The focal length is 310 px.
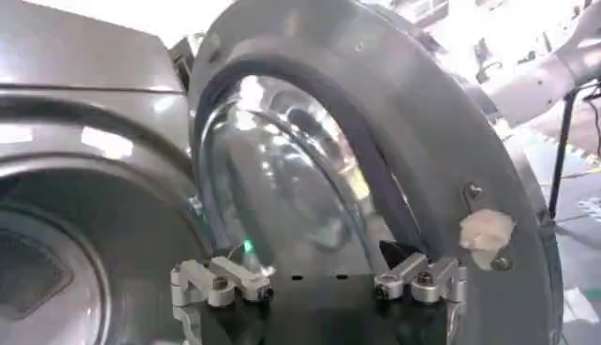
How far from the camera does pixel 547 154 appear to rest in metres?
2.037

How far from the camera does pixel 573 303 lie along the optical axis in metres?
0.811

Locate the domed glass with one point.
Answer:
[282,188]

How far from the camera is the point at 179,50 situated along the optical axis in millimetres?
734

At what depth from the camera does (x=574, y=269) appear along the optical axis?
92.7 centimetres

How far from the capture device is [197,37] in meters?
0.747

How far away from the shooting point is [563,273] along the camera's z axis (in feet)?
3.045

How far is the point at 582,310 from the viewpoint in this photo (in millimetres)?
780
